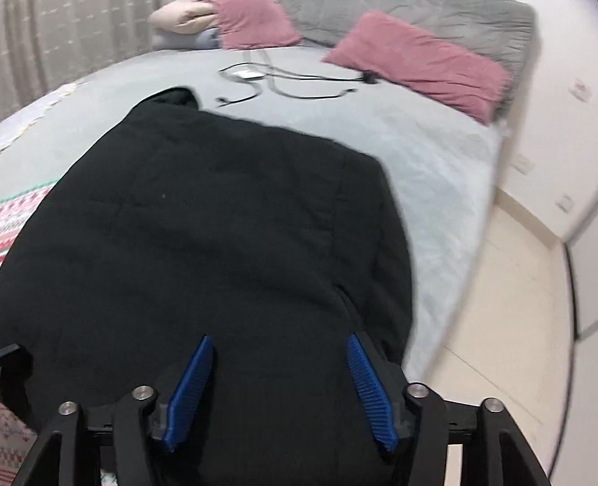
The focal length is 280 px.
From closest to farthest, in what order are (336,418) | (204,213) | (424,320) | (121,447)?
(121,447)
(336,418)
(204,213)
(424,320)

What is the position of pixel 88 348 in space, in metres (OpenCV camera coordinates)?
(-0.093, 0.045, 0.090)

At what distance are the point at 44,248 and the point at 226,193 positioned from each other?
12.2 cm

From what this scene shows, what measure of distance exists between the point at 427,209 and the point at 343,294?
9.48 inches

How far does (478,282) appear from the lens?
780 millimetres

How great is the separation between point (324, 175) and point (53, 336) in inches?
7.36

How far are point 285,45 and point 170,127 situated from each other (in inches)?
48.29

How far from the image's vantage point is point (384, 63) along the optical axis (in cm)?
78.2

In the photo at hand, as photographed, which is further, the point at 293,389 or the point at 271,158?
the point at 271,158

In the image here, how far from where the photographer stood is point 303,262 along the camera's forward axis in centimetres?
13.4

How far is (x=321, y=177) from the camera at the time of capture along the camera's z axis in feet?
0.60

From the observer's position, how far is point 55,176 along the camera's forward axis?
296 millimetres

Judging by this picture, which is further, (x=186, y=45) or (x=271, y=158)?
(x=186, y=45)

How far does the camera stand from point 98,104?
507 millimetres

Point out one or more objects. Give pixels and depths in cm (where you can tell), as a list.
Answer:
- grey headboard cushion [392, 1]
- curtain [34, 32]
- grey cover [428, 162]: 40.3 cm
- cable [271, 79]

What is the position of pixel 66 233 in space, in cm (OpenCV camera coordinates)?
(-14.0, -0.9, 12.4)

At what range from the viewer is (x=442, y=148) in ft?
1.50

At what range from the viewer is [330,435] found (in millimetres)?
82
